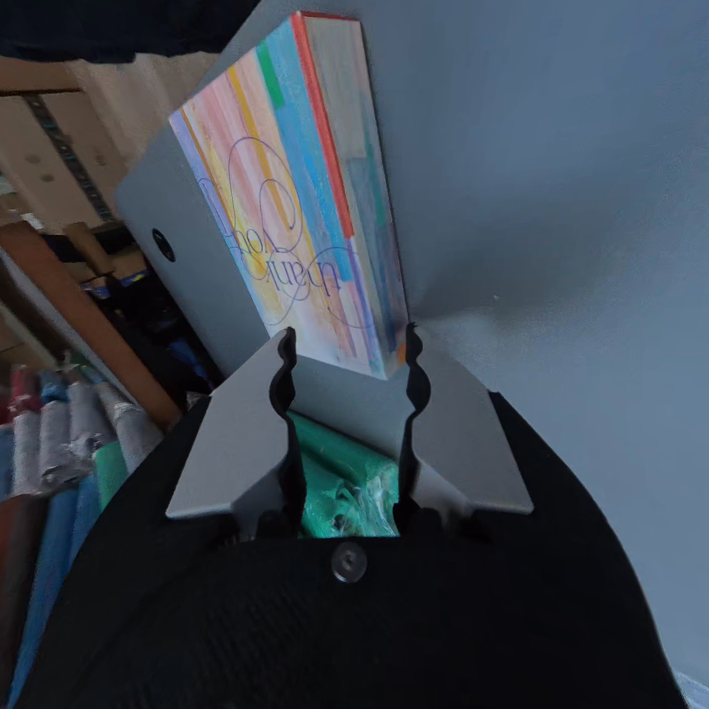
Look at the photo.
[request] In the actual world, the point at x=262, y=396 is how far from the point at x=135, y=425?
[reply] About 373 mm.
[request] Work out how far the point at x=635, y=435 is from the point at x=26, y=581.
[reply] About 496 mm.
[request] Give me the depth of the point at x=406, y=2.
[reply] About 90 mm.
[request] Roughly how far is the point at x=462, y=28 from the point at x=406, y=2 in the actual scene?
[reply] About 20 mm.
